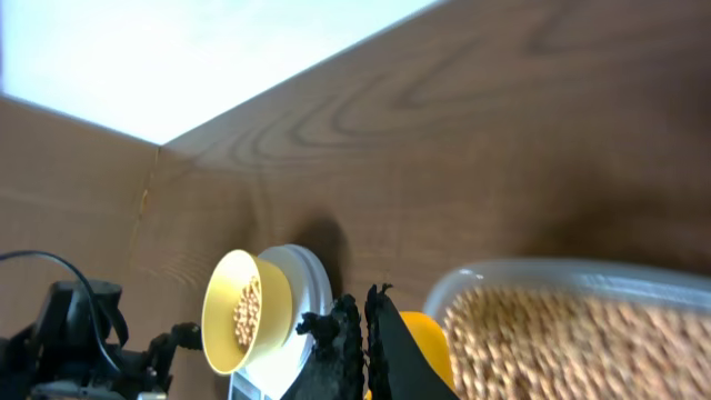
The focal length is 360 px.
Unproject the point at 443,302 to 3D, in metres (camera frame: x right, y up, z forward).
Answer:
(0.055, -0.062, 0.215)

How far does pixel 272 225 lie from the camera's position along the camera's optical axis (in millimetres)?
503

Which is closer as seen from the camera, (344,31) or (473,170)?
(473,170)

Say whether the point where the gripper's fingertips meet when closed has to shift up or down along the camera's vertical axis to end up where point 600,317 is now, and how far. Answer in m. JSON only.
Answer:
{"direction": "down", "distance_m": 0.025}

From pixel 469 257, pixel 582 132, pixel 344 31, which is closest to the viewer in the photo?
pixel 582 132

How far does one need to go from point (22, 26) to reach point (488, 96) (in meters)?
0.686

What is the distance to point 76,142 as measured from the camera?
0.907 metres

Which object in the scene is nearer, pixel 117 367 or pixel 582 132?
pixel 582 132

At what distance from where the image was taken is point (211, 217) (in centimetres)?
66.0

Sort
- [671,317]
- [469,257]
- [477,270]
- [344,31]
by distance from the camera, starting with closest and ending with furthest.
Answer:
[671,317]
[477,270]
[469,257]
[344,31]

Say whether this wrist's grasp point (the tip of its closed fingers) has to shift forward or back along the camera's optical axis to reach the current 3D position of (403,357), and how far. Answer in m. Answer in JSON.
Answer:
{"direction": "back", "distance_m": 0.030}

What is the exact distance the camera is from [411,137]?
1.187ft

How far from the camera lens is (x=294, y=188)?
0.487 m

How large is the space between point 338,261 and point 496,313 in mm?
211

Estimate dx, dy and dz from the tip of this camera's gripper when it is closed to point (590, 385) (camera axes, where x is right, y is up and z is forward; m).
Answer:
(0.117, -0.057, 0.080)

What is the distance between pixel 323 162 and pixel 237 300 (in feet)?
0.635

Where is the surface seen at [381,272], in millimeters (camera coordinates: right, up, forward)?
(28, -71, 344)

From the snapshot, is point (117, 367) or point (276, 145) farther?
point (276, 145)

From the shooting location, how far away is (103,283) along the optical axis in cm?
43.6

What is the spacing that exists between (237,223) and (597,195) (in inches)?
19.38

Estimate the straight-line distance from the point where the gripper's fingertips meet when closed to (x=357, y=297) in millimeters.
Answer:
271

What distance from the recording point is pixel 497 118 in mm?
299

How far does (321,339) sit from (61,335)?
1.511 feet

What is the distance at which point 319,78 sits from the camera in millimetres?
515

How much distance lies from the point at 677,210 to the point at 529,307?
103mm

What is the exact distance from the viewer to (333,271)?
0.392 m

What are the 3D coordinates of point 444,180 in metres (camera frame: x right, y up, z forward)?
(0.082, 0.016, 0.320)
